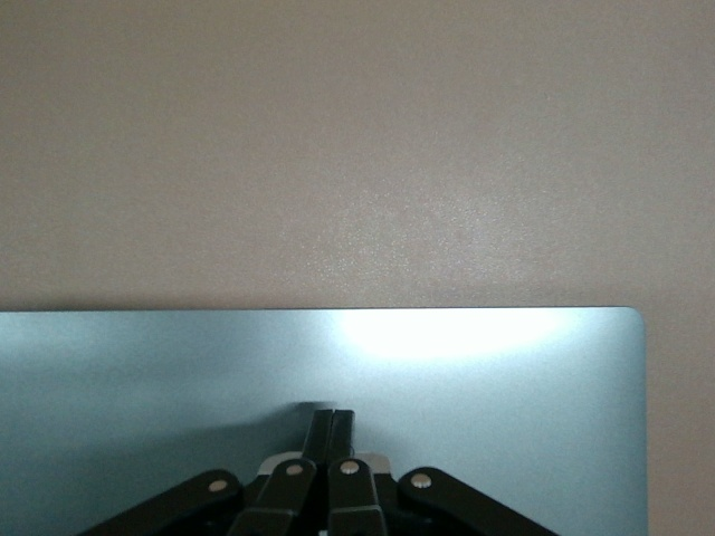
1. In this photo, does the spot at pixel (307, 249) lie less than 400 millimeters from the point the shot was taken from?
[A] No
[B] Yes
[B]
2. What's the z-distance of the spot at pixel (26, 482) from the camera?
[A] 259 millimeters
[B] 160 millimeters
[B]
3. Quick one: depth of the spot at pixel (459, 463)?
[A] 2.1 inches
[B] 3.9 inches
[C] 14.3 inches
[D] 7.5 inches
[D]
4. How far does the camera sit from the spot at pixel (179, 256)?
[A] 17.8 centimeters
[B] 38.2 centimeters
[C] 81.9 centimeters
[A]
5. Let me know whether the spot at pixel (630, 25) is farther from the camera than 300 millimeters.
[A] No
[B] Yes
[A]
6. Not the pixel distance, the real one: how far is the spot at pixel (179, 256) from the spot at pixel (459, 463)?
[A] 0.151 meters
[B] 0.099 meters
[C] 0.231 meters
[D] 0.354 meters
[A]
